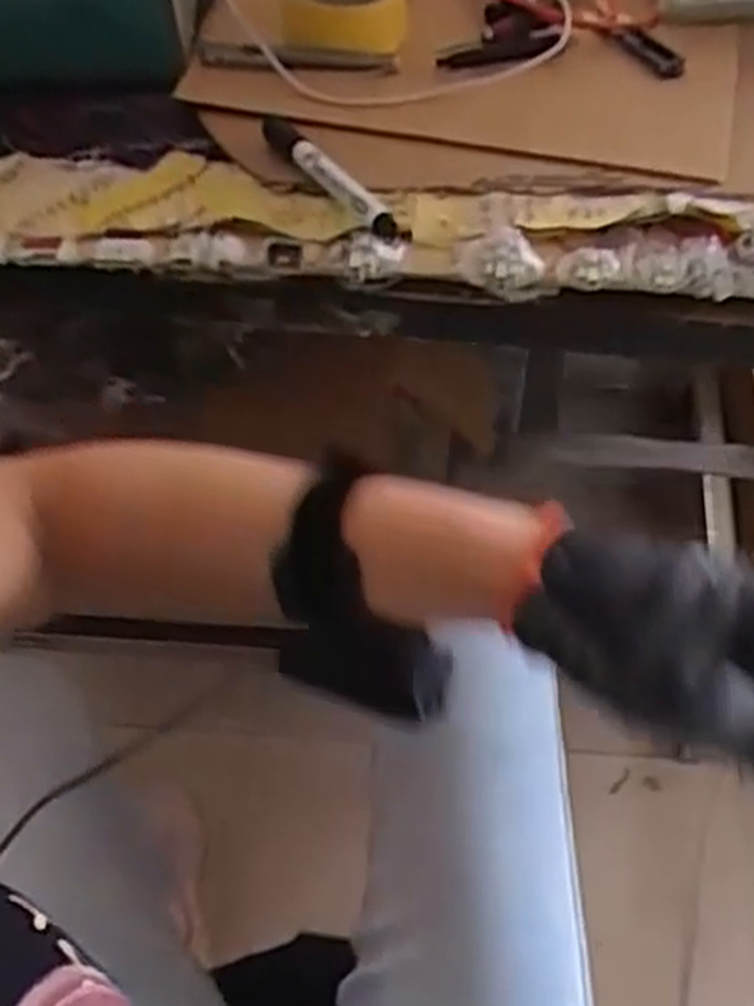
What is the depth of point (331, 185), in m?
0.635
